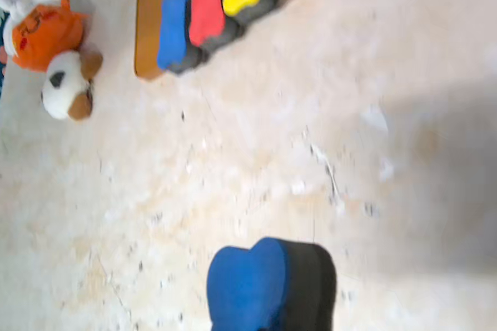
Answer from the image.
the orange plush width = 0.06 m
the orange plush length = 0.09 m
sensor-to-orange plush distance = 0.45 m
